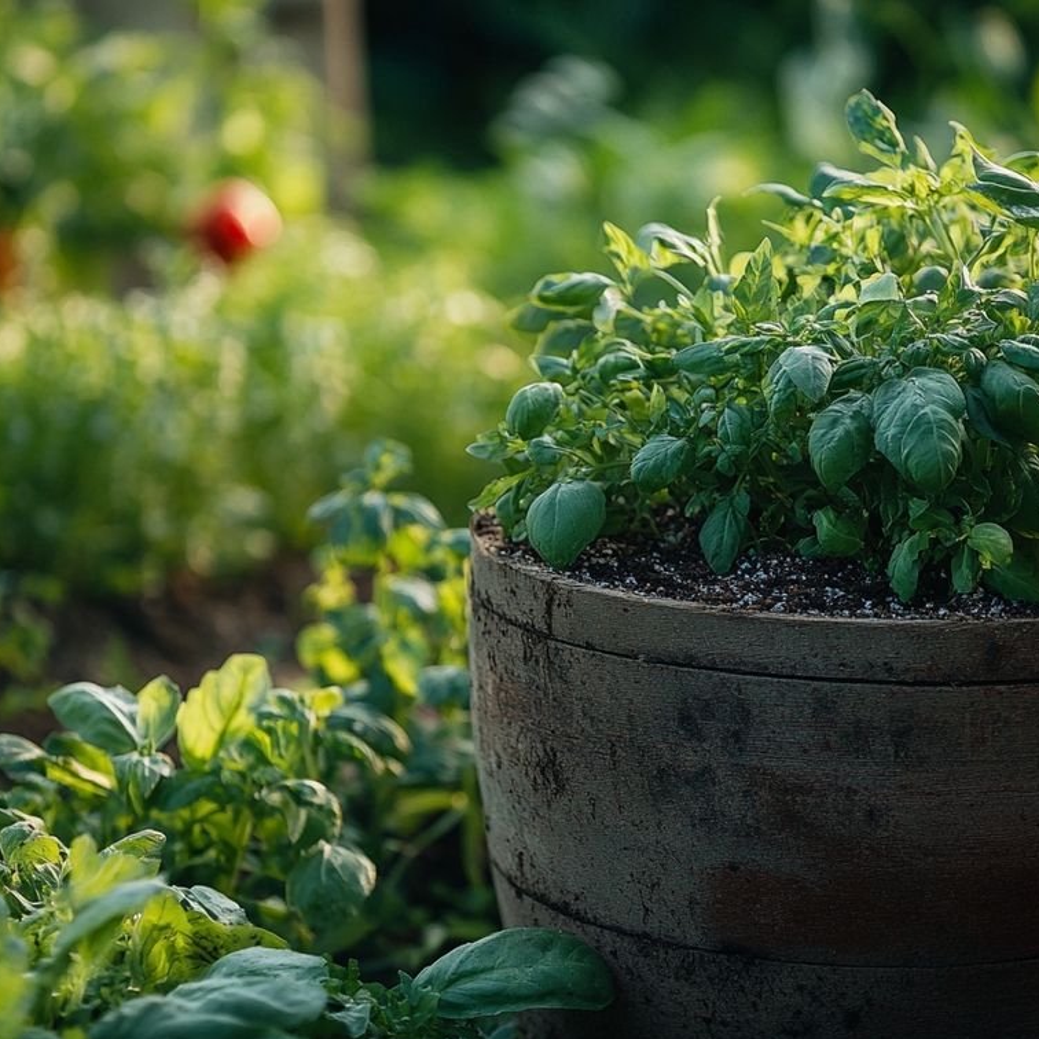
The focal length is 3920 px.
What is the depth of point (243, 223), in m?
4.54
